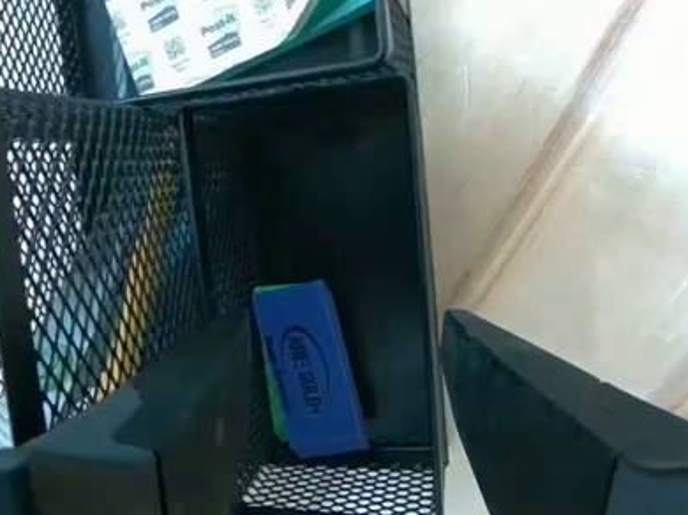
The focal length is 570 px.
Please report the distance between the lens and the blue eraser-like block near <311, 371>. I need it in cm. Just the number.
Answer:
15.6
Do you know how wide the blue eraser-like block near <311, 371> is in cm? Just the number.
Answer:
2.4
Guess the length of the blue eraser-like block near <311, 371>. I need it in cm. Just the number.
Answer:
5.0
